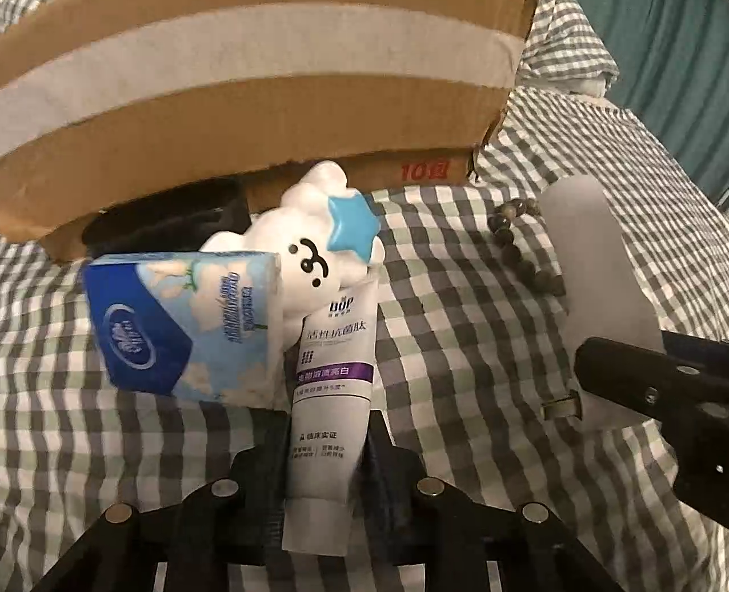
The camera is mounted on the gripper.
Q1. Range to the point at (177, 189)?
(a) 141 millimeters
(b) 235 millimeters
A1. (a) 141 millimeters

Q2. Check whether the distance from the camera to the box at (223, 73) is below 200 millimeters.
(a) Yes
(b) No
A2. (a) Yes

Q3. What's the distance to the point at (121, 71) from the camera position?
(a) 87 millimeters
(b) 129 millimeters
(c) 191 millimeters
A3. (a) 87 millimeters

